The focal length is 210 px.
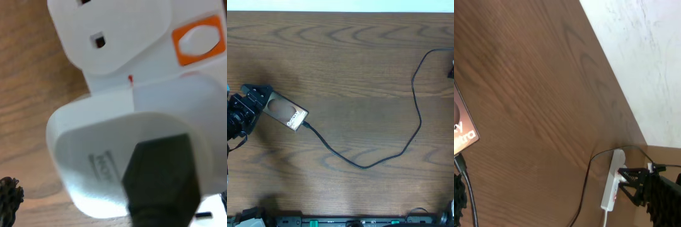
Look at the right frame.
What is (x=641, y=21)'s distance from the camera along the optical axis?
51.6 cm

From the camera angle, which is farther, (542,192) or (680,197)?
(542,192)

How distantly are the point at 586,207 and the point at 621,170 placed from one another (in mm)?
152

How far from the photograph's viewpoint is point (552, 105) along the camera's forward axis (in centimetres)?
43.7

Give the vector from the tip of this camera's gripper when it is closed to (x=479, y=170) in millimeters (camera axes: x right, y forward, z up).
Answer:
(-127, 205, -51)

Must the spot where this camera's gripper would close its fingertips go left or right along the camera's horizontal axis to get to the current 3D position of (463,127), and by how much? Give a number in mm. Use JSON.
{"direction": "left", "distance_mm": 134}

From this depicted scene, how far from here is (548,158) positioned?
43.4cm

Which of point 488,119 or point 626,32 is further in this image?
point 626,32

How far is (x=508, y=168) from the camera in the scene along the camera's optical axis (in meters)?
0.345

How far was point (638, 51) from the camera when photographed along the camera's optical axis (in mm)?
601

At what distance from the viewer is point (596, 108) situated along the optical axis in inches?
24.13

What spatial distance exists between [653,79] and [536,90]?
1.499 ft

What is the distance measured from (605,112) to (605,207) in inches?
12.00

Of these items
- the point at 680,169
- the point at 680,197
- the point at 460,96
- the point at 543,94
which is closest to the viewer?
the point at 680,197

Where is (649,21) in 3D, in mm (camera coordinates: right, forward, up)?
(202, 510, 226)

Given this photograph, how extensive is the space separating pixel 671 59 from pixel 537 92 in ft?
1.380

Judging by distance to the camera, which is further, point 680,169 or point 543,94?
point 680,169

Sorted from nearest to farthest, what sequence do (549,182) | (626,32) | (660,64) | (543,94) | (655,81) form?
(543,94)
(549,182)
(626,32)
(660,64)
(655,81)

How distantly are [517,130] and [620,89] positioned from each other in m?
0.510

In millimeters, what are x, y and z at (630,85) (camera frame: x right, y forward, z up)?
(226, 749, 99)

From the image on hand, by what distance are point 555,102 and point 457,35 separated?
23.2cm

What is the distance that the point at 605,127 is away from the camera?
0.666 metres

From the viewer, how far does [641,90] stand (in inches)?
29.58

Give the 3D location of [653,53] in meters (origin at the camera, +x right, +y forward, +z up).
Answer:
(0.244, 0.593, 0.171)

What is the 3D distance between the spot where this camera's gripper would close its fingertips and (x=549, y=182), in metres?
0.364

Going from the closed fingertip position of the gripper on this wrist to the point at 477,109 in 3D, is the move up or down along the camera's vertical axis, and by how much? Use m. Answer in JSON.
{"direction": "up", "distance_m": 0.039}

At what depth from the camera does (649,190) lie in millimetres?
584
